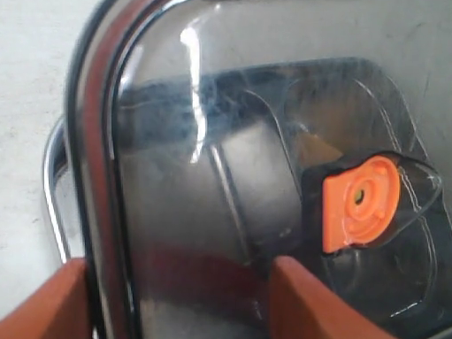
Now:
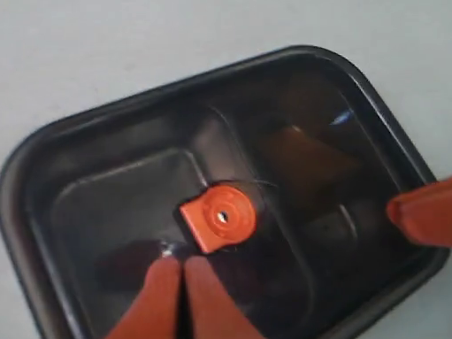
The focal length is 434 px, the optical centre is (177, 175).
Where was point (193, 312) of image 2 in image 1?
on the gripper
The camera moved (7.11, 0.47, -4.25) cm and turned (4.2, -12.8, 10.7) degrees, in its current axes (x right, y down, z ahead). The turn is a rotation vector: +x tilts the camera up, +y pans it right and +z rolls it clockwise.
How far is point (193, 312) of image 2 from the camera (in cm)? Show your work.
In image 1: it moves with the camera, so can't triangulate
Estimated depth ~ 8.9 cm
